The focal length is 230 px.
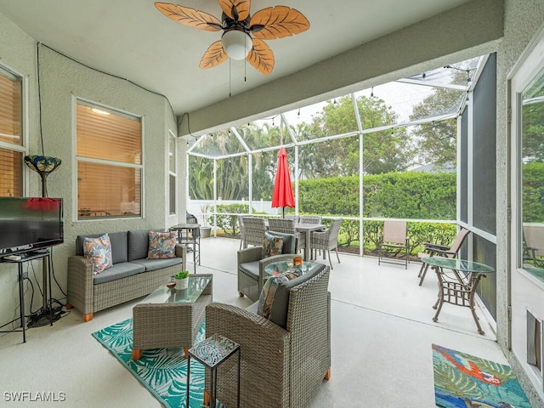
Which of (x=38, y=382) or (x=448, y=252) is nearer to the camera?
(x=38, y=382)

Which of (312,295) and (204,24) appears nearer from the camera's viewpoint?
(312,295)

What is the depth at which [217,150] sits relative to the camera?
8.63 metres

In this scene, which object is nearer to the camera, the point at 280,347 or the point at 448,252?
the point at 280,347

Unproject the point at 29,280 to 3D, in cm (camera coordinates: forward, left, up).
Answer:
(278, 293, -92)

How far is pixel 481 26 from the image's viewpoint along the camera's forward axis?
88.3 inches

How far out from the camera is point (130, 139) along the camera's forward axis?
405 cm

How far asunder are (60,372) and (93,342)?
0.40 meters

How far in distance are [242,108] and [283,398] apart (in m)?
4.11

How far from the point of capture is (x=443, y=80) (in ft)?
13.0

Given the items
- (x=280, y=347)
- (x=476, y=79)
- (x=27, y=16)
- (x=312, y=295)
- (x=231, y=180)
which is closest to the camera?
(x=280, y=347)

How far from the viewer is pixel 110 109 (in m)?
3.73

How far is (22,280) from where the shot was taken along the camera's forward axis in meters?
2.42

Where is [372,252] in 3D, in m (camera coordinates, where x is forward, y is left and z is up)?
(5.95, -2.61, -1.24)

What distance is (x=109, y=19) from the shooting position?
8.20 feet

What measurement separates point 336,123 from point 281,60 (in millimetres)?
3509

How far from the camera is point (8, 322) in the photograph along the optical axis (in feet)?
8.43

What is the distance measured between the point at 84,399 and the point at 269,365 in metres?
1.44

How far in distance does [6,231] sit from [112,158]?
186 centimetres

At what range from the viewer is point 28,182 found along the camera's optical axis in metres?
2.77

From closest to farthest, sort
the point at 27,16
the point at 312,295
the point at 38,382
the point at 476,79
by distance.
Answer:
the point at 312,295, the point at 38,382, the point at 27,16, the point at 476,79

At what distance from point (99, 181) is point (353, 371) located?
422cm

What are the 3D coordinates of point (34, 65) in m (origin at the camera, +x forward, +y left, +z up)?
(2.86, 2.95, 1.73)
